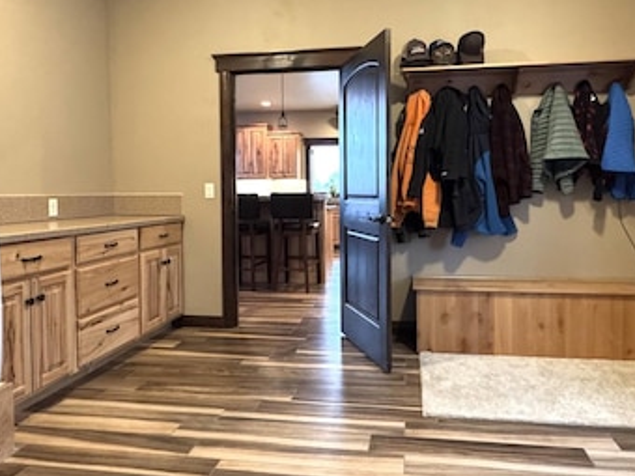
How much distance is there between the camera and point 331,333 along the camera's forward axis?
342 centimetres

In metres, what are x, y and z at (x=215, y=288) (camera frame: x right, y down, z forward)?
(-0.74, 0.36, 3.51)

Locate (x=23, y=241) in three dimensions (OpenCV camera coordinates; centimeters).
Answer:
(-125, 1, 203)

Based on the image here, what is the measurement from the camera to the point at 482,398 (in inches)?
88.9

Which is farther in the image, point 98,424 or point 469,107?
point 469,107

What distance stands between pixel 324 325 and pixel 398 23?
2.25 m

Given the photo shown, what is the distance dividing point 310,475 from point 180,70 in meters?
2.85

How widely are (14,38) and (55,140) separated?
2.05 feet

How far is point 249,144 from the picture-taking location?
7648mm

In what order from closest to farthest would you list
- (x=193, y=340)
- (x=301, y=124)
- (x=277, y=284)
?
(x=193, y=340) → (x=277, y=284) → (x=301, y=124)

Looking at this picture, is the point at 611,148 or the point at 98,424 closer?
the point at 98,424

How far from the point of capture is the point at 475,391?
234 cm

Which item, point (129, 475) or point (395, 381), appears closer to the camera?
point (129, 475)

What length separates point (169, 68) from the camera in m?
3.40

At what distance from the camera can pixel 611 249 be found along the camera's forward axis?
301 cm

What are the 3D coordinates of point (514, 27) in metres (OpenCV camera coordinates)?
(1.31, -1.40, 2.96)

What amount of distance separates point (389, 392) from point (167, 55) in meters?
2.77

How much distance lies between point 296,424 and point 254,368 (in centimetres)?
71

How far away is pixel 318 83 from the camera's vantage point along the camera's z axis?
580 cm

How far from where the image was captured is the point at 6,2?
2.60 m

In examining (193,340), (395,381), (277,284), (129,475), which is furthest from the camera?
(277,284)

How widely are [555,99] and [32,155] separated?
10.5ft

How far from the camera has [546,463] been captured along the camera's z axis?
68.1 inches
